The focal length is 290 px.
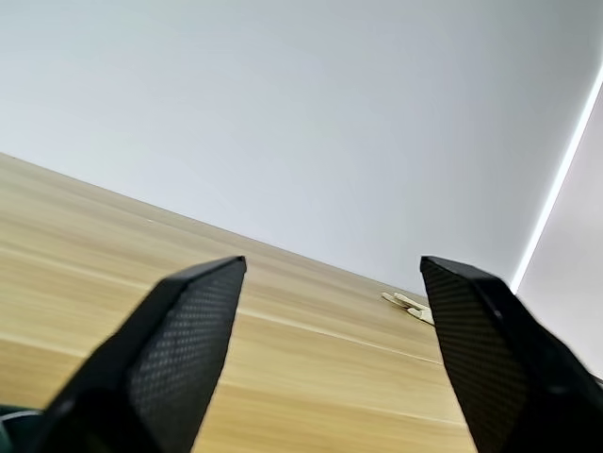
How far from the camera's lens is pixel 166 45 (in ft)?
1.682

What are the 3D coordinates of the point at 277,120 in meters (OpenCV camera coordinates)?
(-0.056, -0.255, 0.594)

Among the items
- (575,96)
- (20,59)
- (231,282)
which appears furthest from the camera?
(575,96)

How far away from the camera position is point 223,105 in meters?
0.561

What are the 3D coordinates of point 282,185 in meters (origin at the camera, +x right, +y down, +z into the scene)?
(-0.050, -0.128, 0.634)

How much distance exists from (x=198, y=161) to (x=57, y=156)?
0.242 m

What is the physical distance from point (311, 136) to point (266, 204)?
0.580 ft

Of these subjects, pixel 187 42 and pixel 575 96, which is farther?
pixel 575 96

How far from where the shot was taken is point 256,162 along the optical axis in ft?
1.992

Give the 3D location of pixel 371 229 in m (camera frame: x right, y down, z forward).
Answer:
(0.168, -0.033, 0.717)

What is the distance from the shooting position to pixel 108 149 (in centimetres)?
53.2

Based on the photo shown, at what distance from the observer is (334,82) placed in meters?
0.599

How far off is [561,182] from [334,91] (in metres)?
0.678

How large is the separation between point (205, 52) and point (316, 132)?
0.253m

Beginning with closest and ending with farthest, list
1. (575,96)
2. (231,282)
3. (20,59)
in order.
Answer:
(231,282), (20,59), (575,96)

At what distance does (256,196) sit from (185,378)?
58.3 cm

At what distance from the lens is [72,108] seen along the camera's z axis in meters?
0.501

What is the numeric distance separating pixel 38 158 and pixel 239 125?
36.5 cm

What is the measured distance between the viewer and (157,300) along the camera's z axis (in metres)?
0.062

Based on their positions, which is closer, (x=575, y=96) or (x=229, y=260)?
(x=229, y=260)

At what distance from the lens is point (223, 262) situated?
0.086 m

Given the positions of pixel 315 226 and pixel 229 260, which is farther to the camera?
pixel 315 226

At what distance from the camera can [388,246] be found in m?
0.738
